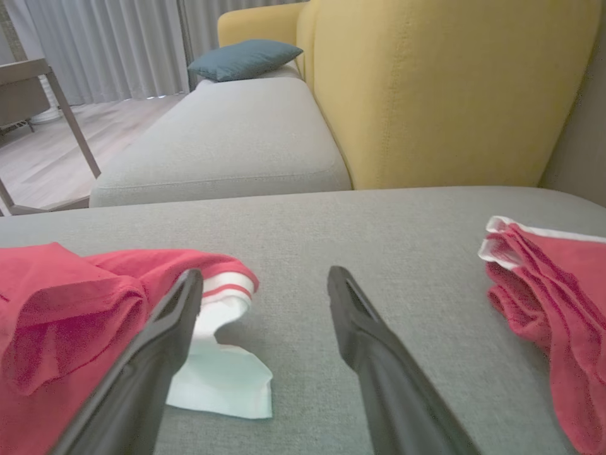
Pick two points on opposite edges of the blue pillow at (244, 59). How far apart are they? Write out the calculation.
True size ≈ 53.3 cm
Opposite edges: (197, 73), (294, 46)
Size in the image = √((294 - 197)² + (73 - 46)²) = 101 px
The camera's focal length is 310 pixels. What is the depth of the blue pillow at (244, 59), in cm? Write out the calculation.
Depth = focal length × true size / size in the image = 310 × 53.3 / 101 = 163.6 cm
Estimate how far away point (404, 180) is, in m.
0.538
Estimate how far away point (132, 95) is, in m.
3.561
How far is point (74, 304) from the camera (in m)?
0.194
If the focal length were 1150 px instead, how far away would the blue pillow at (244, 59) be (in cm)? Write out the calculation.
Depth = focal length × true size / size in the image = 1150 × 53.3 / 101 = 606.9 cm
